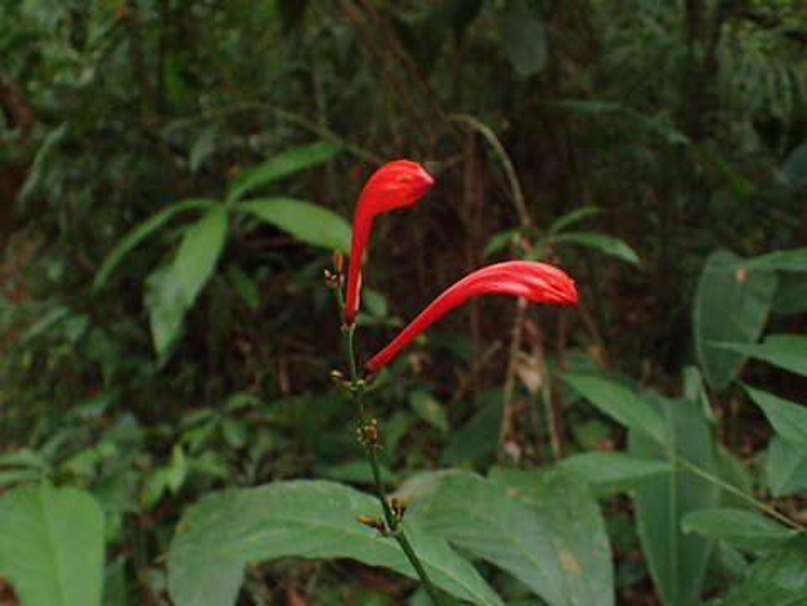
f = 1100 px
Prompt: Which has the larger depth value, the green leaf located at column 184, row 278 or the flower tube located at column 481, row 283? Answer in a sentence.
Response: Between the green leaf located at column 184, row 278 and the flower tube located at column 481, row 283, the object deeper in the scene is the green leaf.

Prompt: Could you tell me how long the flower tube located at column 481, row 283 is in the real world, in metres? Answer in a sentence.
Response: At its longest, the flower tube located at column 481, row 283 measures roughly 0.051 metres.

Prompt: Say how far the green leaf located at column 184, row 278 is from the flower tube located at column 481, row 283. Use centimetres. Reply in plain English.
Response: Straight-line distance, the green leaf located at column 184, row 278 to the flower tube located at column 481, row 283: 21.3 centimetres.

